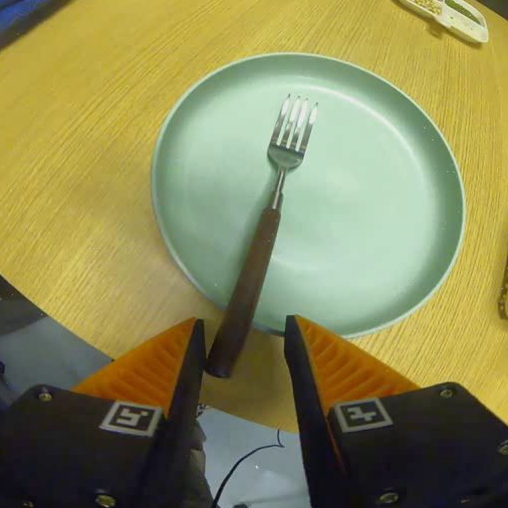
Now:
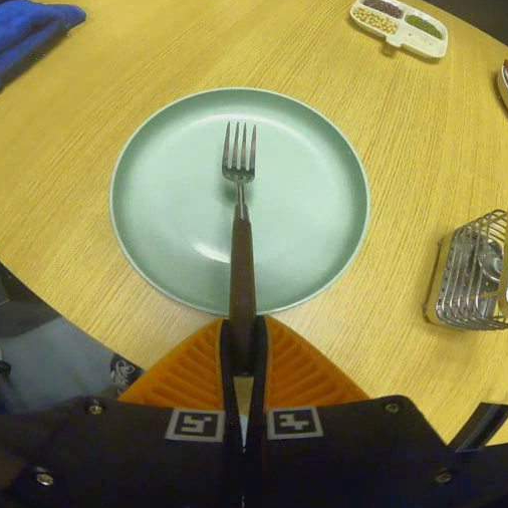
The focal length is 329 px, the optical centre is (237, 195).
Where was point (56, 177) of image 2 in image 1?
[69, 153]
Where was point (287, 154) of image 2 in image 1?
[359, 131]
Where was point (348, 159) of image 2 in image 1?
[431, 138]
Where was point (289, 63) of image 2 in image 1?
[342, 33]
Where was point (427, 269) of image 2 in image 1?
[501, 261]
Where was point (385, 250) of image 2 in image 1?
[465, 243]
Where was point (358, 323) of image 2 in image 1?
[445, 326]
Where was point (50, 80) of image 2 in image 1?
[58, 41]
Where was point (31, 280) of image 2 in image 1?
[39, 292]
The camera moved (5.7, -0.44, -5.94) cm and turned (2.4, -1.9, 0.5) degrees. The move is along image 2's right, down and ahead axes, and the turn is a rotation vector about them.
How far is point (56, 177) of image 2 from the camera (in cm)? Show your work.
Same point in image 1: (69, 153)
Lens distortion: too large to triangulate
Depth ≈ 27.8 cm
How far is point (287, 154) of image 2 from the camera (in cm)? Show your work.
Same point in image 1: (359, 131)
Lens distortion: too large to triangulate
Depth ≈ 28.9 cm
